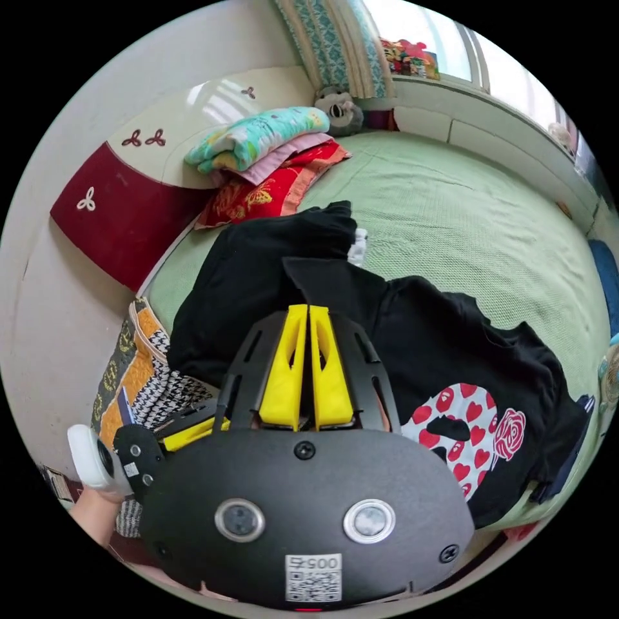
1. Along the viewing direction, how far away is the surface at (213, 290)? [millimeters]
Looking through the camera, the surface at (213, 290) is about 262 millimeters away.
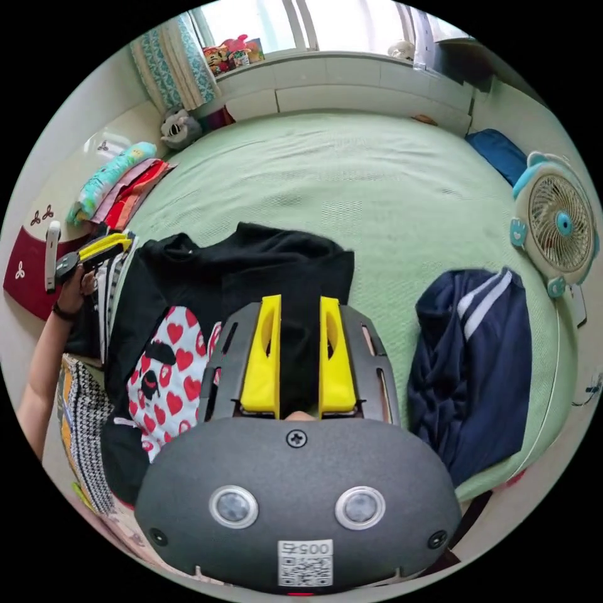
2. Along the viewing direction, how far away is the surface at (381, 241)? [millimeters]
Looking through the camera, the surface at (381, 241) is about 235 millimeters away.
